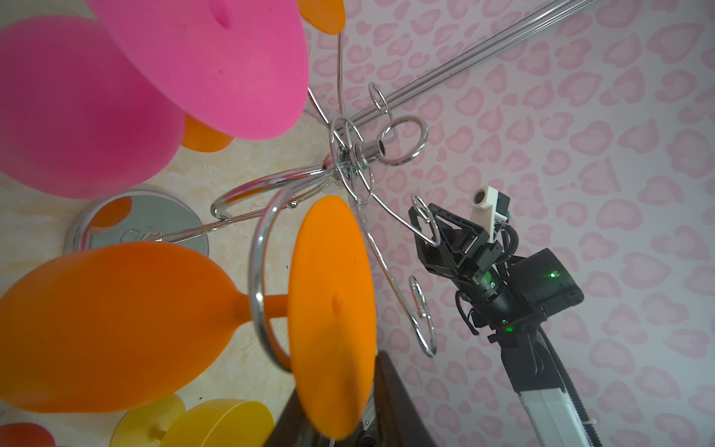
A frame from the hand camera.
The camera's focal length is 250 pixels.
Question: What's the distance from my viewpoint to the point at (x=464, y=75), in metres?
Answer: I'd estimate 0.70 m.

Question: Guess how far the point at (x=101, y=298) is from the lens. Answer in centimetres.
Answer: Somewhere near 10 cm.

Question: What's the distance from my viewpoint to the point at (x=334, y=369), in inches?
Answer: 3 in or so.

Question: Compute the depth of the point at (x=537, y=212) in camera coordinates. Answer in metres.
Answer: Close to 0.62 m.

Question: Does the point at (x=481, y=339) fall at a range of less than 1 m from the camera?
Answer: yes

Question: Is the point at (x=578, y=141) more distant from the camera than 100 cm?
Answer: no

